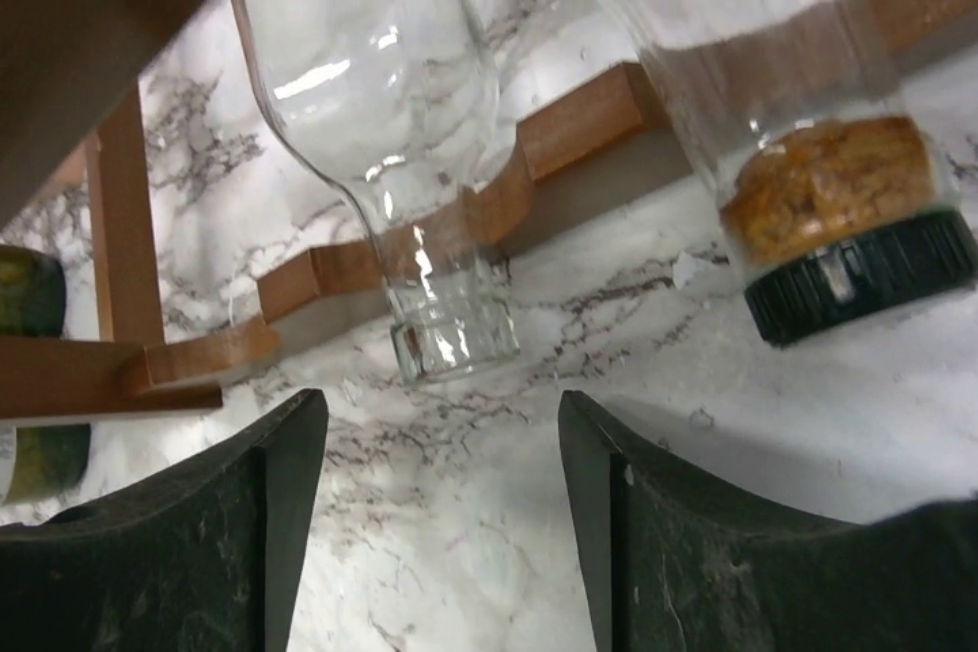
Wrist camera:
Relative to the gripper in the camera image, which side does the black cap located at [864, 279] leave unoccupied, right or left?
left
Suppose a cable pulls the black cap located at [864, 279] and the wine bottle located at [438, 272] toward the lens at the same speed. Does the black cap located at [864, 279] arrive first?
yes
Swiping the black cap located at [864, 279] away from the gripper: left or right, from the camera's view?
right
